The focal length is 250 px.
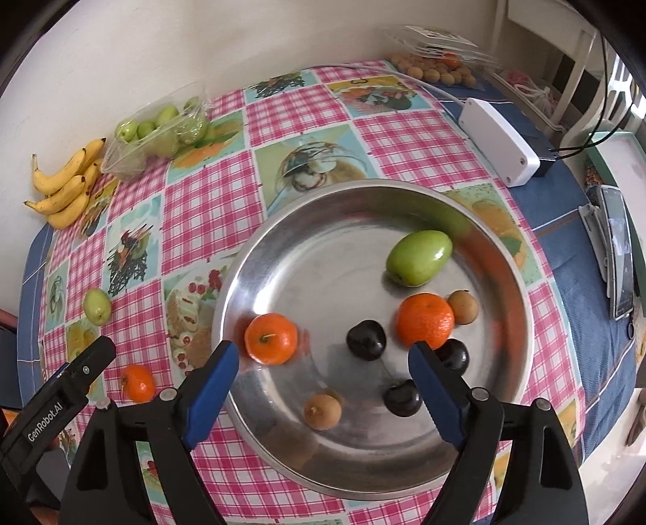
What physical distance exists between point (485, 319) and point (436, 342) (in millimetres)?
61

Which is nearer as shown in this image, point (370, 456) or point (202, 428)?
point (202, 428)

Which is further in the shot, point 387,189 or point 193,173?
point 193,173

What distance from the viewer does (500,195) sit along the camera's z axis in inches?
7.94

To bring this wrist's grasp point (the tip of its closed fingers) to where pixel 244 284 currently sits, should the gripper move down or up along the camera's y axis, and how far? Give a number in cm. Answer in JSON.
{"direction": "up", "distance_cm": 3.1}

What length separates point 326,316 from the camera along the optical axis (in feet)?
0.614

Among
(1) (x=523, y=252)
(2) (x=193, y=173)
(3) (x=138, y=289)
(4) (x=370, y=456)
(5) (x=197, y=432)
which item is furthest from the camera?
(2) (x=193, y=173)

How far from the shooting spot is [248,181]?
0.782 feet

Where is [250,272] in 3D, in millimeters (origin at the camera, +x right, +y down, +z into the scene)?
(-53, -4, 178)

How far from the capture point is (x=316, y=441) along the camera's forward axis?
0.154 m

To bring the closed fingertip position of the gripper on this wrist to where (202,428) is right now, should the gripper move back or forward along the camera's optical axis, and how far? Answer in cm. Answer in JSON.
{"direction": "back", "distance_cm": 6.5}

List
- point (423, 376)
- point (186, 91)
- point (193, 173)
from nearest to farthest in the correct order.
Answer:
point (423, 376), point (193, 173), point (186, 91)

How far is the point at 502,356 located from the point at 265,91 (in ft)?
1.477

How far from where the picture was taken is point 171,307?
205 mm

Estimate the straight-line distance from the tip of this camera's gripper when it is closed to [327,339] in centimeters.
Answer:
5.3

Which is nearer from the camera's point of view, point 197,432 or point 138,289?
point 197,432

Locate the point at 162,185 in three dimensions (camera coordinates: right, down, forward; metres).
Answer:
(-0.208, -0.121, 0.259)

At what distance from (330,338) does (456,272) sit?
114 mm

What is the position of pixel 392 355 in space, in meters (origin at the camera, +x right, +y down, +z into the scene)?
(0.052, 0.058, 0.172)

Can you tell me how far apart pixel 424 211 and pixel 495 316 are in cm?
10.3

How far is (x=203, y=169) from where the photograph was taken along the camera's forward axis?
0.255 metres

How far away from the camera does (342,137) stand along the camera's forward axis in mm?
243

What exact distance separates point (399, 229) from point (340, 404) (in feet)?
0.478

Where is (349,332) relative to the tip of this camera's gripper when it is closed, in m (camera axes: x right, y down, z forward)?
(0.017, 0.001, 0.036)

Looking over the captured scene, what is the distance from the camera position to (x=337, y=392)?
168mm

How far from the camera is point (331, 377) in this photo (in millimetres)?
172

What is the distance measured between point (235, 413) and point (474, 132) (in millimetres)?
368
